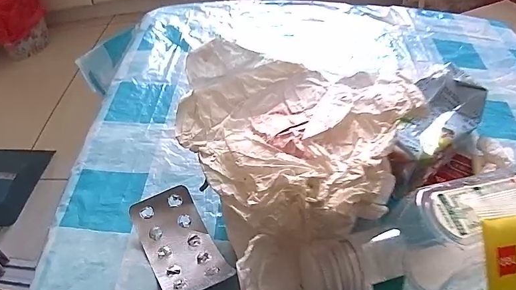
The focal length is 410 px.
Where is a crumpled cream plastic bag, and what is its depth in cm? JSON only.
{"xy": [292, 145], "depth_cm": 22.1}
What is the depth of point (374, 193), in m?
0.196
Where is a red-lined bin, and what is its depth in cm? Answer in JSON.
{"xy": [12, 16], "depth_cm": 118.6}
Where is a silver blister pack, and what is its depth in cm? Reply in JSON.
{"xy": [182, 252], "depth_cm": 26.1}
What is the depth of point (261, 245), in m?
0.198
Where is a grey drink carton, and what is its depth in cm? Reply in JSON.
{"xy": [448, 112], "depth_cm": 27.8}
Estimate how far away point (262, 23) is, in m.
0.443
